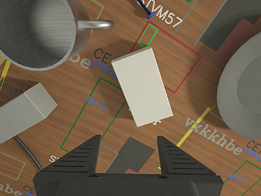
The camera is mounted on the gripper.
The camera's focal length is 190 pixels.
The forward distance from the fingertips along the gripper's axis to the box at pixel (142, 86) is 5.1 in.
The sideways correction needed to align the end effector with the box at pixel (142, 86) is 0.7 in to the right.
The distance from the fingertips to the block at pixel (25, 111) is 7.0 in.
